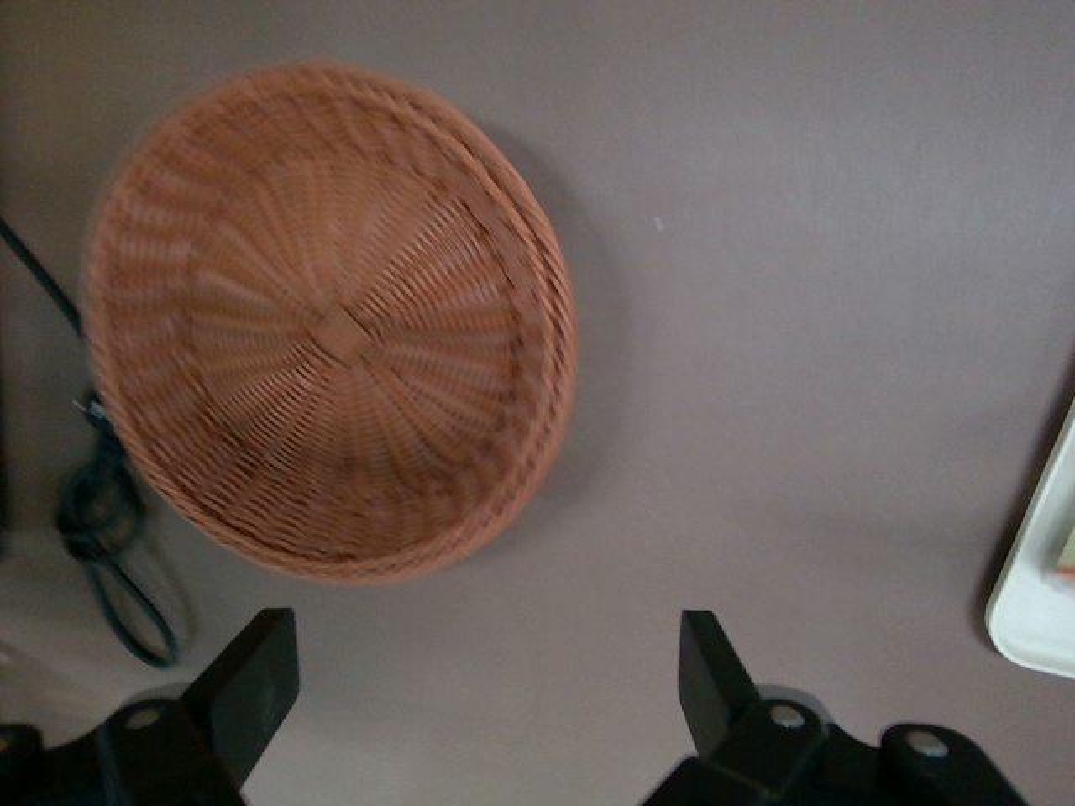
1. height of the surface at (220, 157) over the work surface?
34 millimetres
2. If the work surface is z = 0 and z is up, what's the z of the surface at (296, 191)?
16 millimetres
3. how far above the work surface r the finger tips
256 millimetres
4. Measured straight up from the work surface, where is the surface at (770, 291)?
0 millimetres
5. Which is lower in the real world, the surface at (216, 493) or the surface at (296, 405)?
The surface at (296, 405)
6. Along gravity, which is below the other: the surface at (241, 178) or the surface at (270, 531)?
The surface at (241, 178)
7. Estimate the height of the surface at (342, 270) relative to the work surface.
18 millimetres
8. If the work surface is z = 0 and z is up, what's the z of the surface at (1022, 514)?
0 millimetres
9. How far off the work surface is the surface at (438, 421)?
17 millimetres
